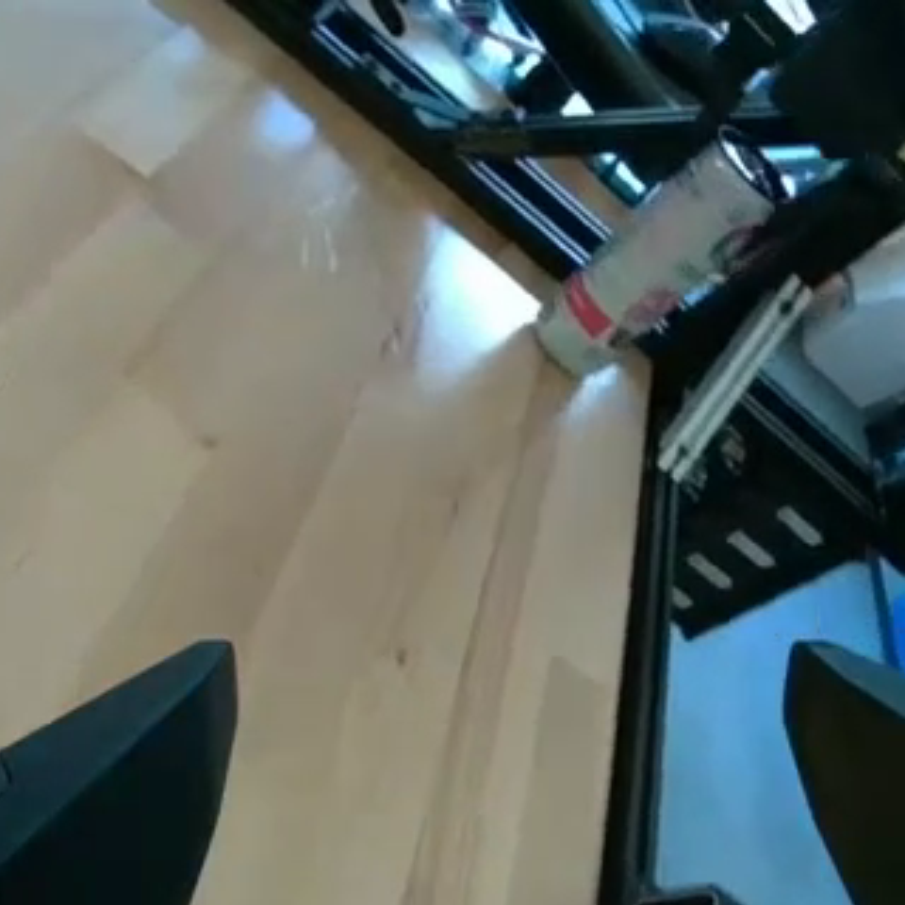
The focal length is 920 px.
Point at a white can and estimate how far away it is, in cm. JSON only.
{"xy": [674, 253], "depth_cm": 52.2}
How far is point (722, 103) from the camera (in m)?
0.487
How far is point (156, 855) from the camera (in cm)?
8.4
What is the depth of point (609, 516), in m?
0.539
